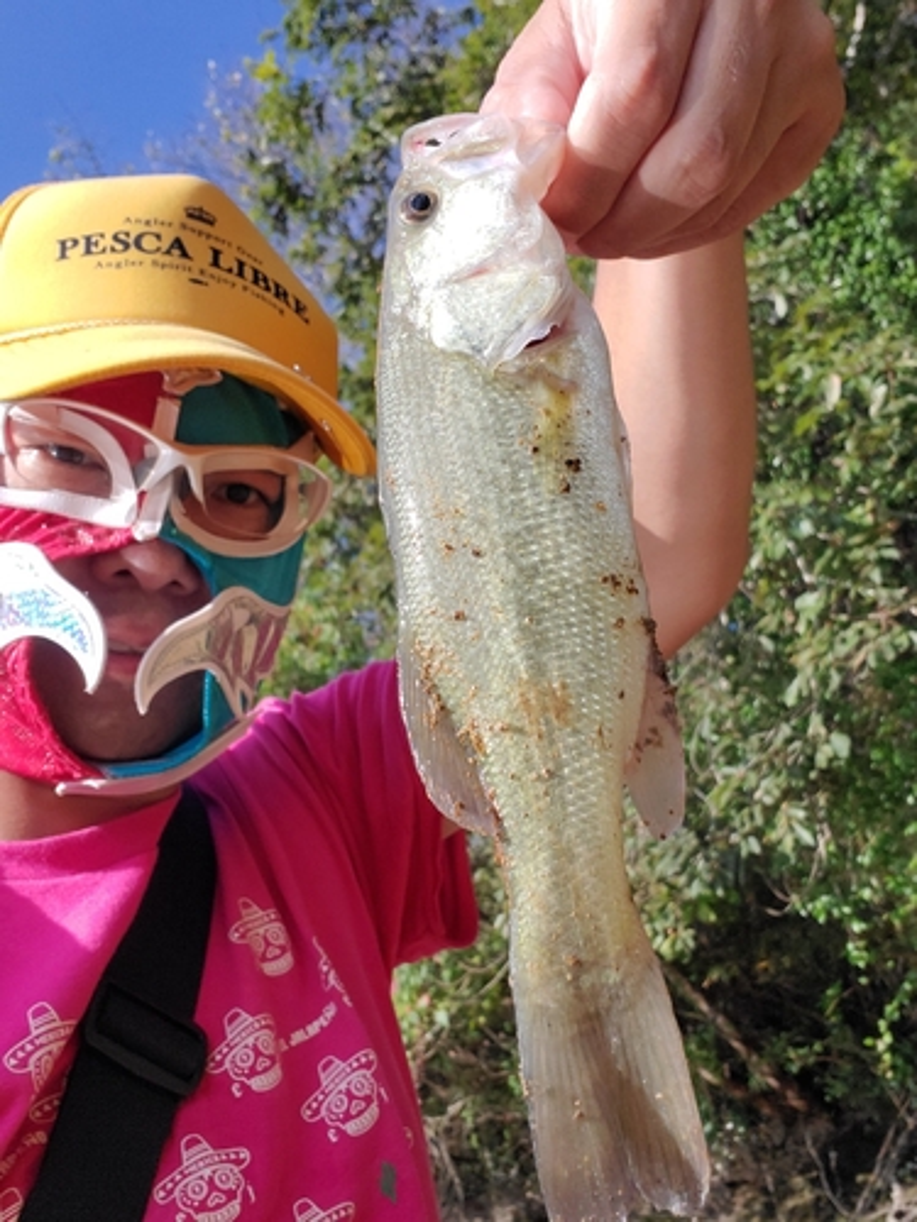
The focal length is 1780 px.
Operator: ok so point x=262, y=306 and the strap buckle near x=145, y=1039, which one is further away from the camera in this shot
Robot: Point x=262, y=306, it's more distant.
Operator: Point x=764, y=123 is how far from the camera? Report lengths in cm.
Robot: The camera is 68.1 centimetres from point x=764, y=123.
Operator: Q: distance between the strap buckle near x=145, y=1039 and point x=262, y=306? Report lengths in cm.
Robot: I get 37.1 centimetres.
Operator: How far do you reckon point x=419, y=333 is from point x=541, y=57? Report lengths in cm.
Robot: Around 14.1 centimetres.
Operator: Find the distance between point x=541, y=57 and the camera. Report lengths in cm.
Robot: About 71.4 centimetres from the camera.
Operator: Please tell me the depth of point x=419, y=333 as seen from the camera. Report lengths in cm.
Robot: It's 65.7 centimetres away.
